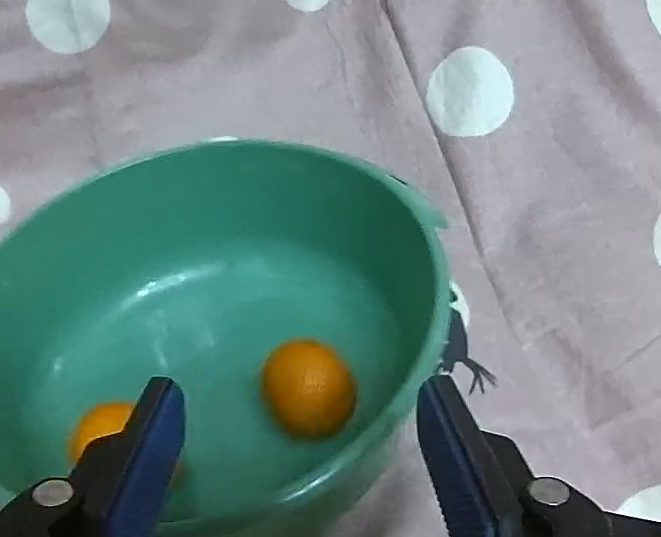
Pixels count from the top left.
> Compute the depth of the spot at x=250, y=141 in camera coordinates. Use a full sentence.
The camera is separated from the spot at x=250, y=141 by 27.3cm.
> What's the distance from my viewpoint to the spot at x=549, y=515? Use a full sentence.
The image puts the spot at x=549, y=515 at a depth of 7.2cm.
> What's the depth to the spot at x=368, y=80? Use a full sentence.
The distance from the camera to the spot at x=368, y=80 is 40.0cm.
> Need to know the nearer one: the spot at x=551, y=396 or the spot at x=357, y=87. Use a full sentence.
In the depth comparison of the spot at x=551, y=396 and the spot at x=357, y=87, the closer one is the spot at x=551, y=396.
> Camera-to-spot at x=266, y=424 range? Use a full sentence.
The image puts the spot at x=266, y=424 at a depth of 23.6cm.
